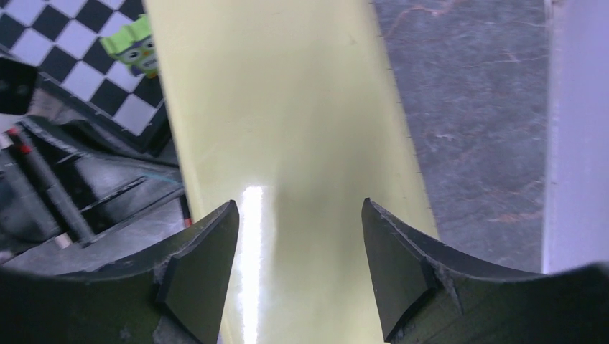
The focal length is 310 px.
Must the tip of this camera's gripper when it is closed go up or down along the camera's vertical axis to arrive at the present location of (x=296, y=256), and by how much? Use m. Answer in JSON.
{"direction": "down", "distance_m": 0.036}

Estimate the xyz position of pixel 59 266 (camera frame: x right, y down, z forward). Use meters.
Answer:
(-0.294, 0.113, 0.371)

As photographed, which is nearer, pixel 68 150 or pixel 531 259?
pixel 68 150

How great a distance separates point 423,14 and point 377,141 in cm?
30.0

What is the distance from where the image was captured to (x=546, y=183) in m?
0.388

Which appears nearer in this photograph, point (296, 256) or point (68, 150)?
point (296, 256)

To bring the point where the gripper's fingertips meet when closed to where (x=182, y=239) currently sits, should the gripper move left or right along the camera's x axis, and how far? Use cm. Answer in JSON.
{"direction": "left", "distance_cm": 3.6}

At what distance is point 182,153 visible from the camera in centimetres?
20.6

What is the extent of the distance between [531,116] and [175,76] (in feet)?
1.383

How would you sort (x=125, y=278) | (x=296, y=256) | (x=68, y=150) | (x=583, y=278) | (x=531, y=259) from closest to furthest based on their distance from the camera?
(x=583, y=278), (x=125, y=278), (x=296, y=256), (x=68, y=150), (x=531, y=259)

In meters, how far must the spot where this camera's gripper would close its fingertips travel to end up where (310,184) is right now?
0.049

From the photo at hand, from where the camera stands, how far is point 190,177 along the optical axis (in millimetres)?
203

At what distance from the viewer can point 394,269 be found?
3.90 inches

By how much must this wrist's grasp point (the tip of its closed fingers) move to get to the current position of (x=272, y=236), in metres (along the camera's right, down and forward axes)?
(-0.018, 0.024, 0.047)

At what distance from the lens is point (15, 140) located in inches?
8.39

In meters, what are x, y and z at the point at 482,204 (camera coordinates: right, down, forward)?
(0.224, 0.039, 0.384)

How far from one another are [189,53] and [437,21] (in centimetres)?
34.0

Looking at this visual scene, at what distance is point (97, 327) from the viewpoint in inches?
2.10

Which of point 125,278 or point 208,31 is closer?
point 125,278

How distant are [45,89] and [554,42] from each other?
2.089 ft

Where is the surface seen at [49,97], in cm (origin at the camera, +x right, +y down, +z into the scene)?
(-29.8, -8.9, 36.1)

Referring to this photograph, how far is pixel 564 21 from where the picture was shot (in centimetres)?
42.2

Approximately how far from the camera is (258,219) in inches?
7.77

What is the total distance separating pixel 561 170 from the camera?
403 millimetres

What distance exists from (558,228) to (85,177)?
52.0 centimetres

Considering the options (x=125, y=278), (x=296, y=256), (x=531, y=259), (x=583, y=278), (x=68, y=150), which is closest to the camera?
(x=583, y=278)

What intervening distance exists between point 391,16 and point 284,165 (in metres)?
0.311
